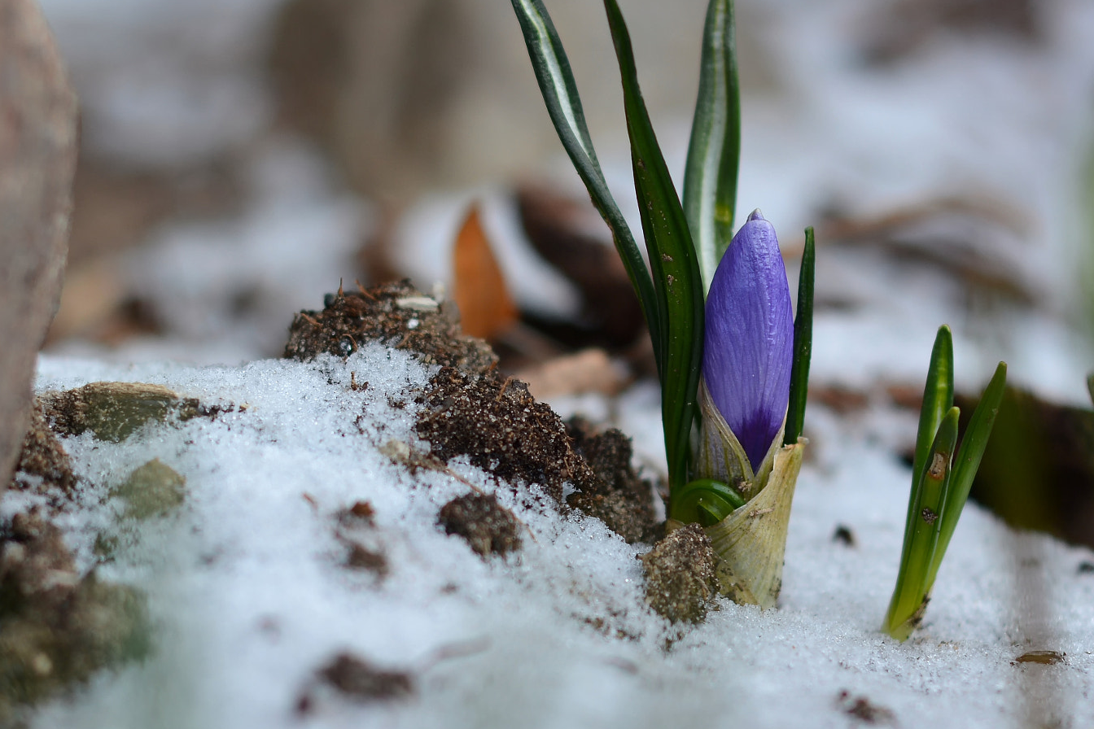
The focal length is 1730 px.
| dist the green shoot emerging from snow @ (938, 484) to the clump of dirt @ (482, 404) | 6 centimetres |
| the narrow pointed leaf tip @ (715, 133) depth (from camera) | 23 centimetres |
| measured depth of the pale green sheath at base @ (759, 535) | 21 centimetres |
